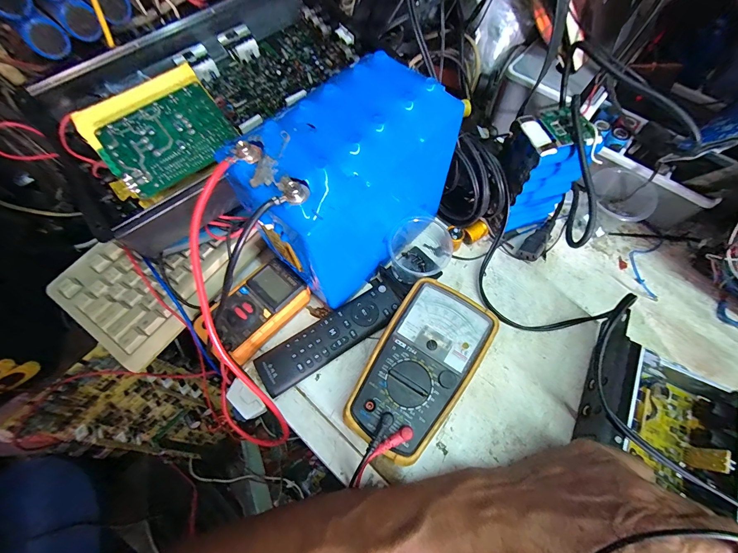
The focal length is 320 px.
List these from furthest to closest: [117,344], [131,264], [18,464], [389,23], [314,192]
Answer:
[18,464]
[389,23]
[131,264]
[117,344]
[314,192]

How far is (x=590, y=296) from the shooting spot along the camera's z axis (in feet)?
1.192

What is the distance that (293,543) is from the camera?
0.792 feet

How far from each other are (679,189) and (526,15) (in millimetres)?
263

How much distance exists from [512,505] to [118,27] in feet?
1.985

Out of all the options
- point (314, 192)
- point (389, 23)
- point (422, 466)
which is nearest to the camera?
point (314, 192)

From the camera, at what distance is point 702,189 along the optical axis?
0.337m

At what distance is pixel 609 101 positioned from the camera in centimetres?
36.9

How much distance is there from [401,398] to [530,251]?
0.226 m

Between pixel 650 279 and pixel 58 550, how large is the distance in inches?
33.37

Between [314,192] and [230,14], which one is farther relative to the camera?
[230,14]

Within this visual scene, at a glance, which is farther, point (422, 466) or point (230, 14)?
point (230, 14)

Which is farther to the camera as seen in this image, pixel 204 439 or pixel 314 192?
pixel 204 439

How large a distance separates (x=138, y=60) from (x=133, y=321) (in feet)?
0.974

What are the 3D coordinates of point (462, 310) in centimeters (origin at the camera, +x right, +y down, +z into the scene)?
(9.2, 3.3, 31.6)

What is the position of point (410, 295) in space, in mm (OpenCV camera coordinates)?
(42, 19, 329)

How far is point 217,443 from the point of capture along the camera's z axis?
2.161 ft

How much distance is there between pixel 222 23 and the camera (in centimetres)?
38.9

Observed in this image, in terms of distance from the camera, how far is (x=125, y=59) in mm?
360

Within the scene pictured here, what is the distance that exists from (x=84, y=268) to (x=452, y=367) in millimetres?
416

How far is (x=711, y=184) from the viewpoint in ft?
1.084

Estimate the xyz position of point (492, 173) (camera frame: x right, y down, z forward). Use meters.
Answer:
(0.128, -0.107, 0.334)

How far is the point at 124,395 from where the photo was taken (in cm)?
46.9
